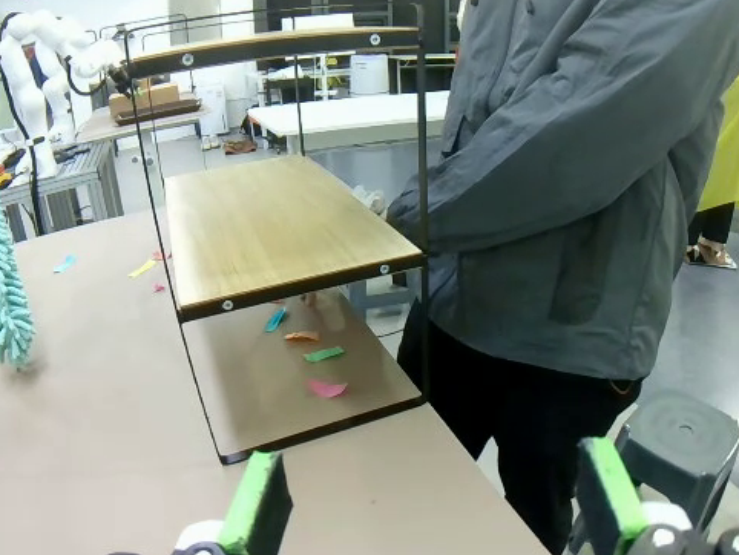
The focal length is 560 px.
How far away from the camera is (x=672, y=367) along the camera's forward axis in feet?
5.82

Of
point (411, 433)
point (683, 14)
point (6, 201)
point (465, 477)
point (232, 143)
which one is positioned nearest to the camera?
point (683, 14)

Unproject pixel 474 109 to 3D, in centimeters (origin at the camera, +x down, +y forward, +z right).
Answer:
(-19.4, 60.6, 11.8)

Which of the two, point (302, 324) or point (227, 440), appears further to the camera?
point (302, 324)

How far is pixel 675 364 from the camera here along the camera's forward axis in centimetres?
179.3

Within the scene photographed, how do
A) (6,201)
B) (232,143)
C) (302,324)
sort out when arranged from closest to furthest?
(302,324)
(6,201)
(232,143)

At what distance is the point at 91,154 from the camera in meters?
2.35

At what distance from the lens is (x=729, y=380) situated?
5.425 feet

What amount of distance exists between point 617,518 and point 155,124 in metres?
2.39

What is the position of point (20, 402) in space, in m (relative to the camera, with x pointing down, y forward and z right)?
(0.141, 0.550, -0.414)

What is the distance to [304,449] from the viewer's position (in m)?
0.48

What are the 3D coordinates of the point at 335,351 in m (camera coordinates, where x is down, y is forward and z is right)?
(0.084, 0.621, -0.040)

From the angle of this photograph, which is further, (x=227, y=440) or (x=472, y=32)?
(x=472, y=32)

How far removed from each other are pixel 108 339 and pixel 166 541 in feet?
1.16

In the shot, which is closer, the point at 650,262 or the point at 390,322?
the point at 650,262

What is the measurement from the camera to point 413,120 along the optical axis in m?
1.92

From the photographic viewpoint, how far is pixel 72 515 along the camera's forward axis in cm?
40.6

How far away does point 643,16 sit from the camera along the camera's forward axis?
368 mm

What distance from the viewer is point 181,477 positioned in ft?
1.48

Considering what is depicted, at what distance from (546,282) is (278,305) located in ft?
1.15

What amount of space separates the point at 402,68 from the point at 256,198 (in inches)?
239.89

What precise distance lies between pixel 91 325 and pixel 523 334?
569mm

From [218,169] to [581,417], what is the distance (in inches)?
23.09
